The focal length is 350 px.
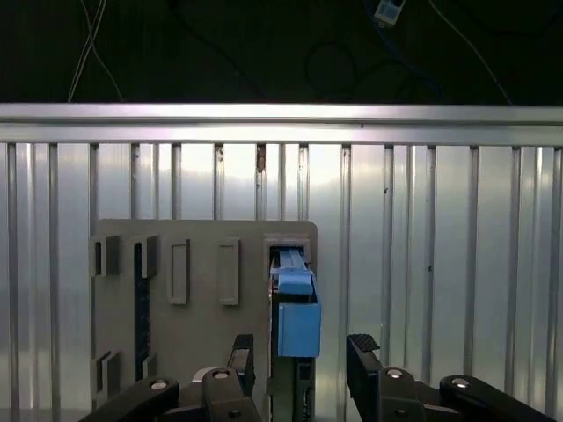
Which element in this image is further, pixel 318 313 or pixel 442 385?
pixel 318 313

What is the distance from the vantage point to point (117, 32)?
1157 mm

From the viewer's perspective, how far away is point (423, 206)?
12.91 inches

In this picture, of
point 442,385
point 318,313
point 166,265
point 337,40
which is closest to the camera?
point 442,385

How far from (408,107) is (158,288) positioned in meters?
0.29

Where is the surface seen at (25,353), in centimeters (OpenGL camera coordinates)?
(-24.7, -13.6, -33.7)

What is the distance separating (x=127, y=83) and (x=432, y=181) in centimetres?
113.3

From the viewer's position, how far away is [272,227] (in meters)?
0.32

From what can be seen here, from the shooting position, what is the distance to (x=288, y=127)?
328 millimetres

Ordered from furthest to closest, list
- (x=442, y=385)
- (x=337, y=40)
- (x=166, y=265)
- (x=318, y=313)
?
(x=337, y=40), (x=166, y=265), (x=318, y=313), (x=442, y=385)

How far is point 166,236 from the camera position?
0.32 m

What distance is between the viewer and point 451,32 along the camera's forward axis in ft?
3.69

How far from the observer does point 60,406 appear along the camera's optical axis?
0.34 m

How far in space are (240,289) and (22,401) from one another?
0.24 metres

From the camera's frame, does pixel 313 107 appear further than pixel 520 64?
No

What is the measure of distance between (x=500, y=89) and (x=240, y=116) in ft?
3.79

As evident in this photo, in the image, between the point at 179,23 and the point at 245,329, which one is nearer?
the point at 245,329

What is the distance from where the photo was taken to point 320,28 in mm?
1127

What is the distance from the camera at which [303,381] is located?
0.577ft

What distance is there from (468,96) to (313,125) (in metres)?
1.04

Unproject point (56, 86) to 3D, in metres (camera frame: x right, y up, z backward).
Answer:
(-0.752, 0.434, -1.167)

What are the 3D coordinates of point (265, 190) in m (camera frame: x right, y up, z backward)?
(-0.013, 0.023, -0.332)

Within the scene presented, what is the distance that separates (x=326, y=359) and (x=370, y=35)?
1.10 meters
